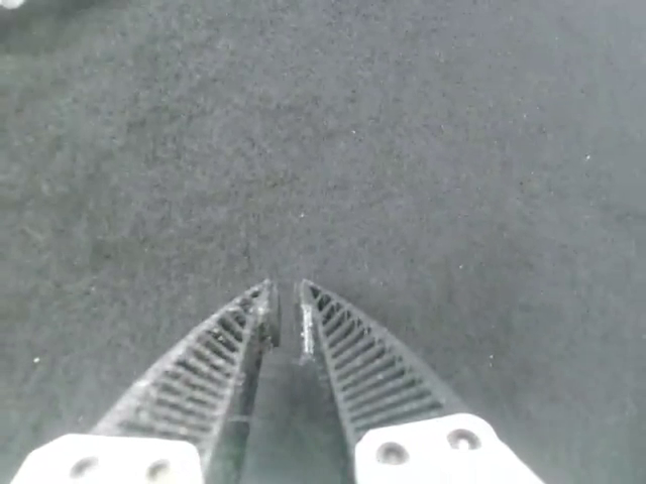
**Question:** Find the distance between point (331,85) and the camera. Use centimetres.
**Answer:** 18.7 centimetres

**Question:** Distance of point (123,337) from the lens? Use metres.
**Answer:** 0.141 metres

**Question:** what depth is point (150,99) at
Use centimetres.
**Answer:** 16.4 centimetres

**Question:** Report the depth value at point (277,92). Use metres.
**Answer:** 0.179 metres

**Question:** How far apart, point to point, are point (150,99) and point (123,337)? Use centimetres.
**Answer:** 8.3 centimetres

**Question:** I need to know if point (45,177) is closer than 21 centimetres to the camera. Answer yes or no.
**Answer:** yes

